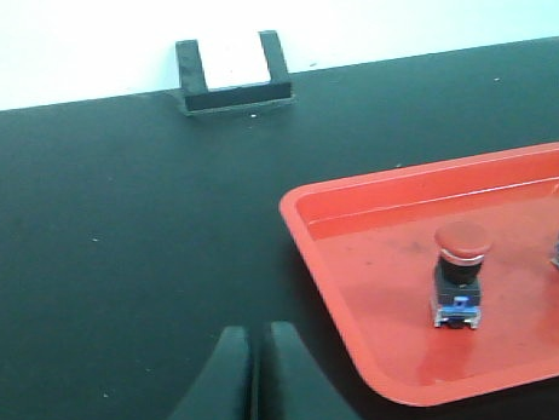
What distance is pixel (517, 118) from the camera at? 74.1 centimeters
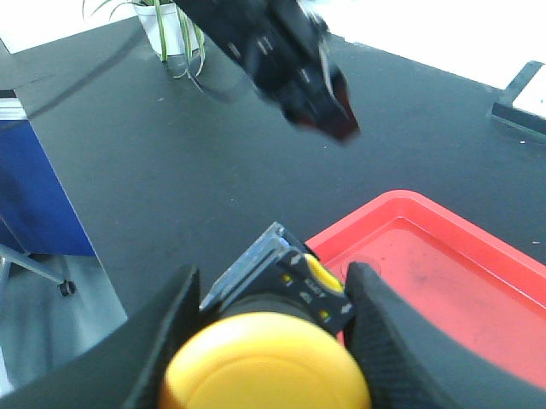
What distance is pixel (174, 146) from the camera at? 77.0 centimeters
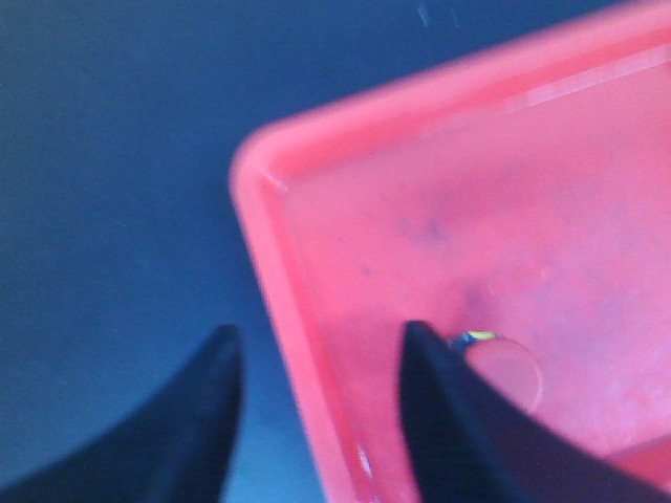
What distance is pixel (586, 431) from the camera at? 30.1 centimeters
